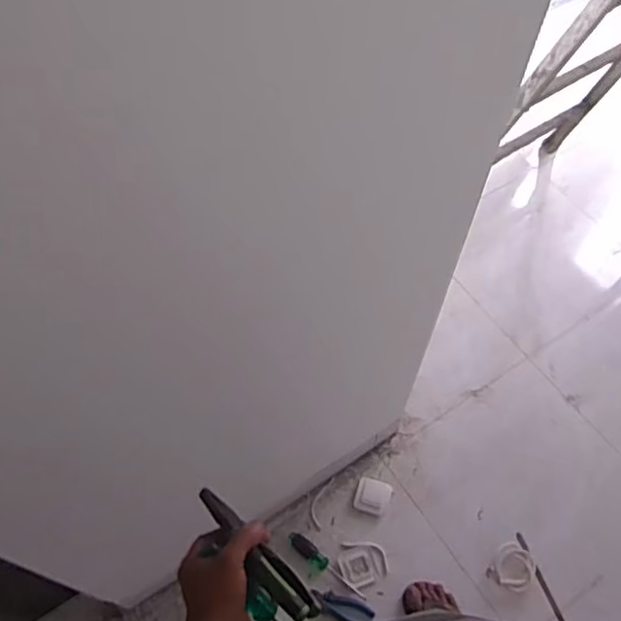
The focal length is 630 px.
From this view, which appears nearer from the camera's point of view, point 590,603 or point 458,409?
point 590,603

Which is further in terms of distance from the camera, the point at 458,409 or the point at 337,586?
the point at 458,409

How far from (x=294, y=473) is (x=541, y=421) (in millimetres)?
670

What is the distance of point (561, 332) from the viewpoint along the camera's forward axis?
1.864 metres

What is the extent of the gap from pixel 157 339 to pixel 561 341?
118.7 cm

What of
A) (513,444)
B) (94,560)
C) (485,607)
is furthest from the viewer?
(513,444)

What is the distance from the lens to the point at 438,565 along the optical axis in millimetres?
1474

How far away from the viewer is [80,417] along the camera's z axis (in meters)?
1.180

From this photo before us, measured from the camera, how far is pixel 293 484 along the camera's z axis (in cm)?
143.7

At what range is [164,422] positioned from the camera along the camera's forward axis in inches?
50.50

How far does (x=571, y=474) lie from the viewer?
1.566 meters

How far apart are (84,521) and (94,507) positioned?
1.14 inches

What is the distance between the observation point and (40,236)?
1.057 metres

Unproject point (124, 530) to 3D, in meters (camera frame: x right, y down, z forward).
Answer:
(-0.367, 0.434, 1.250)

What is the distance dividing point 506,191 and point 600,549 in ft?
3.816

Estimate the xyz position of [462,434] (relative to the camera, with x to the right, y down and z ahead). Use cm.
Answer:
(39.0, 31.8, 162.4)

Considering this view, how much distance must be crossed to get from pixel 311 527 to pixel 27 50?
45.57 inches

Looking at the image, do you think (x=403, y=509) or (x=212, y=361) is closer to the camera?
(x=212, y=361)

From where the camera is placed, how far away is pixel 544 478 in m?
1.571

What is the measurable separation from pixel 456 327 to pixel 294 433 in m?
0.585

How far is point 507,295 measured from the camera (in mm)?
2030

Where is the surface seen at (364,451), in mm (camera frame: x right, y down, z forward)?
(139, 364, 1630)

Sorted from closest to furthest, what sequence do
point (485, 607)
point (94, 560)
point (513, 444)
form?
point (94, 560) → point (485, 607) → point (513, 444)
